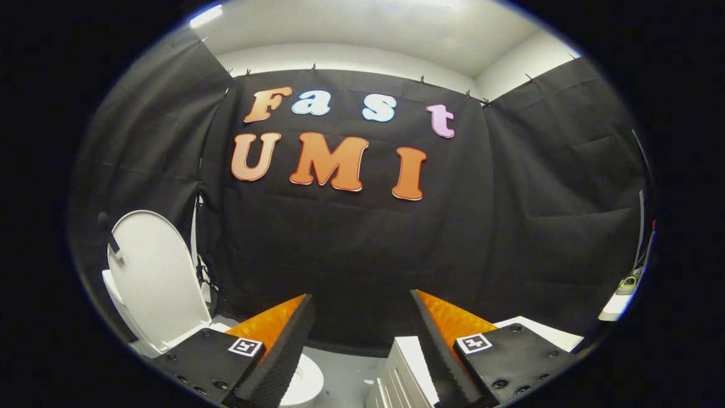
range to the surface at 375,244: 102.8 centimetres
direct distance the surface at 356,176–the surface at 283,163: 42.5 centimetres
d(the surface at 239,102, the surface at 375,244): 153.6 centimetres
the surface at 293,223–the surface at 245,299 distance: 76.1 centimetres
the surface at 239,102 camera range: 114.7 centimetres
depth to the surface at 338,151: 106.9 centimetres
